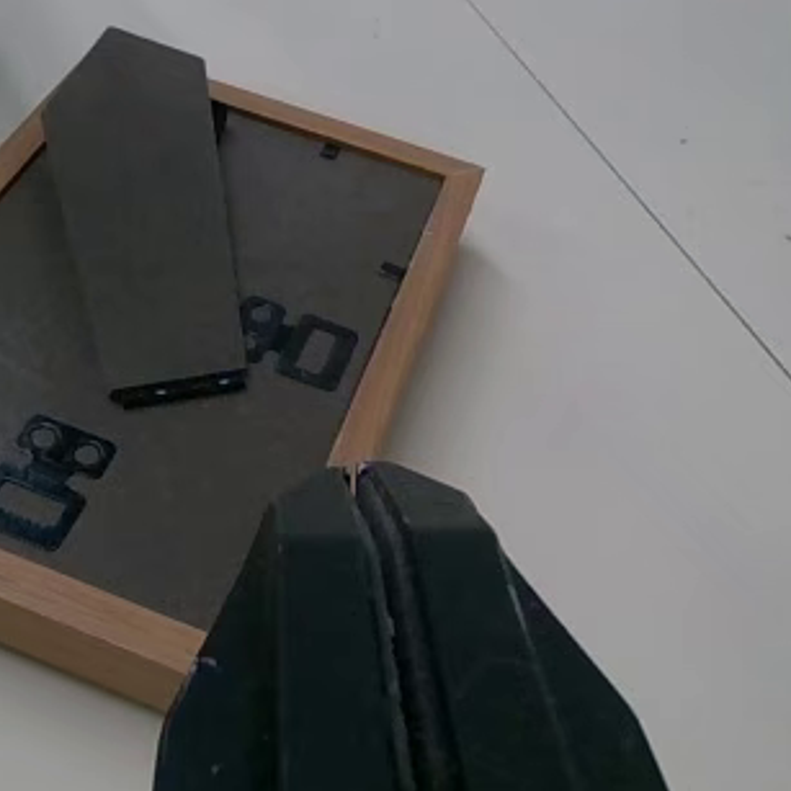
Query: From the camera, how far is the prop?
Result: 238 millimetres.
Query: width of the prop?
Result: 39 millimetres.
